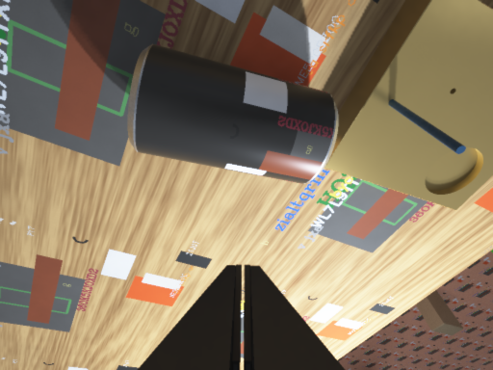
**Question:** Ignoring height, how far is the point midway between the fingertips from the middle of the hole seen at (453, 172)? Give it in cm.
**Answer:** 19.7 cm

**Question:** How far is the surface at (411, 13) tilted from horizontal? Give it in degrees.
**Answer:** 90 degrees

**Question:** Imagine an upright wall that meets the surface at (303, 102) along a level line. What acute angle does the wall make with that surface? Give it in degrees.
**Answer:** 31 degrees

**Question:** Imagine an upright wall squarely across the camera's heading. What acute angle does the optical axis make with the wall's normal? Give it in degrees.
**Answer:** 54 degrees

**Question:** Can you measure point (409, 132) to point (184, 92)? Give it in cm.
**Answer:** 16.9 cm

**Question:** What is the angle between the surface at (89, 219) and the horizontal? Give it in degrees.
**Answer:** 0 degrees

